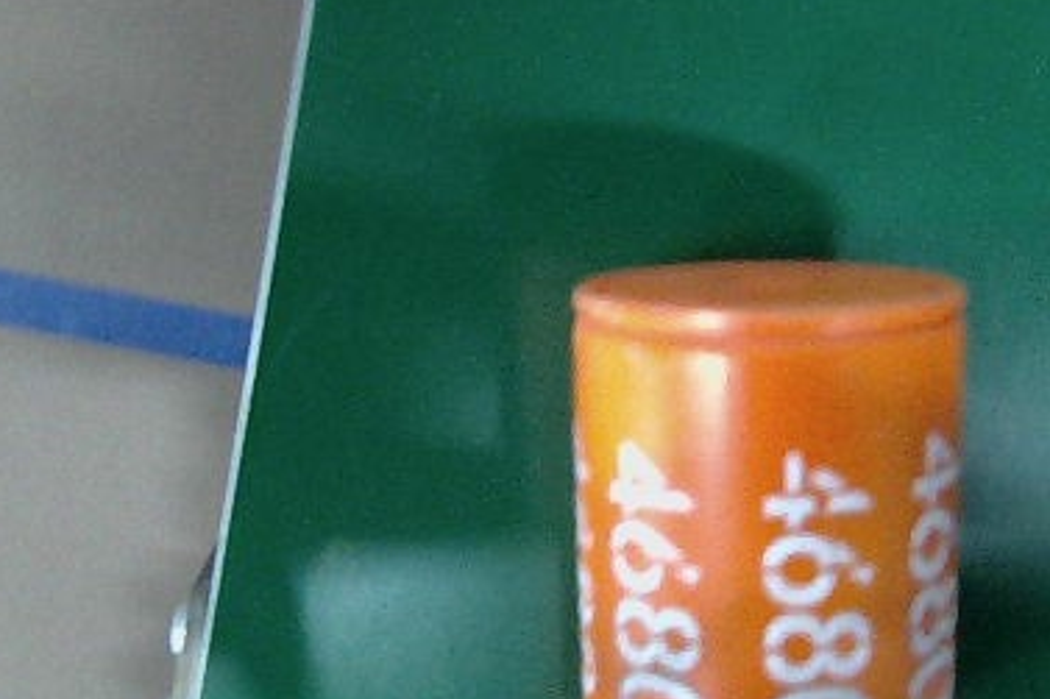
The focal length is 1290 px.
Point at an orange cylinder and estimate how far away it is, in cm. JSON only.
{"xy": [767, 407], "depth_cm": 13.8}
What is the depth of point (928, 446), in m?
0.145
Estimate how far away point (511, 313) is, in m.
0.168
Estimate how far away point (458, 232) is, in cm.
16.4
